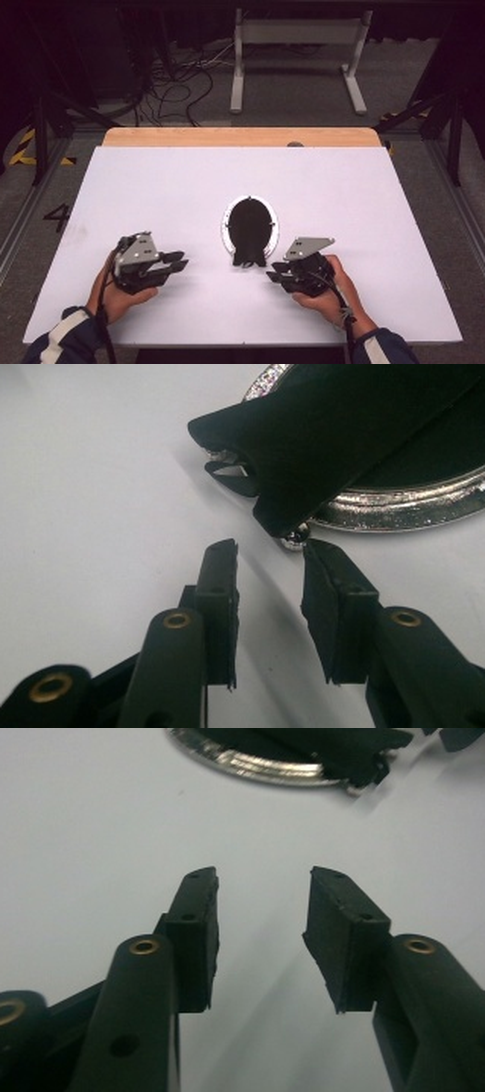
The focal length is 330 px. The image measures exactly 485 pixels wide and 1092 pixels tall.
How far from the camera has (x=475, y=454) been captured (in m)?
0.14

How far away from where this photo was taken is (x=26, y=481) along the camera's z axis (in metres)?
0.16

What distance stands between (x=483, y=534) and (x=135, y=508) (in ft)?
0.48

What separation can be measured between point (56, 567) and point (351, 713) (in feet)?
0.40

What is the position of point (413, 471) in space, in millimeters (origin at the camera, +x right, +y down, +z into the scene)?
(70, -31, 135)

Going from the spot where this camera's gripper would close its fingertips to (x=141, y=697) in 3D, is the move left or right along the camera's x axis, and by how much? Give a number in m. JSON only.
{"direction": "left", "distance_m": 0.024}

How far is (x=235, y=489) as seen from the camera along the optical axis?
14.4 centimetres

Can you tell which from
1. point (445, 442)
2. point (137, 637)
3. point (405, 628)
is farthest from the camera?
point (445, 442)

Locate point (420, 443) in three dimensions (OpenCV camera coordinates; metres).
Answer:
(0.076, -0.044, 0.140)

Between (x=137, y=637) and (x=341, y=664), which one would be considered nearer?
(x=341, y=664)

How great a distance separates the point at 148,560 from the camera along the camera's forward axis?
0.13m

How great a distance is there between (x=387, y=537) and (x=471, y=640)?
0.05 meters

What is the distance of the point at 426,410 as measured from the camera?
143 millimetres

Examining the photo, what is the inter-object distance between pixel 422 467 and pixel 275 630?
0.294 feet

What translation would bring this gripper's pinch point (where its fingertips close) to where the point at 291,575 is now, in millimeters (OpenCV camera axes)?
(10, 5, 16)

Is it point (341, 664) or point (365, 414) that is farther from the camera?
point (365, 414)

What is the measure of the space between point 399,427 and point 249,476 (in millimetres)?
67

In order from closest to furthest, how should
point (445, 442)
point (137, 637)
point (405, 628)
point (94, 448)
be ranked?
point (405, 628)
point (137, 637)
point (445, 442)
point (94, 448)

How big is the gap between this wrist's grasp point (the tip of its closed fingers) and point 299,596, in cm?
2.1

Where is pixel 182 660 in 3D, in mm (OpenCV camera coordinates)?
(-11, 20, 58)

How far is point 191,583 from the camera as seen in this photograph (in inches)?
5.05

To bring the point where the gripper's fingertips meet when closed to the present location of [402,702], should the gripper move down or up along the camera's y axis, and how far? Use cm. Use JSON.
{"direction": "down", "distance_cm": 2.1}

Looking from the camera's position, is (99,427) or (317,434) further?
(99,427)

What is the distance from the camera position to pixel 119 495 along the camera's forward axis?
149 mm

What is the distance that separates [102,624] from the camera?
0.402ft

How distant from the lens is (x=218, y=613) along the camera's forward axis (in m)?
0.07
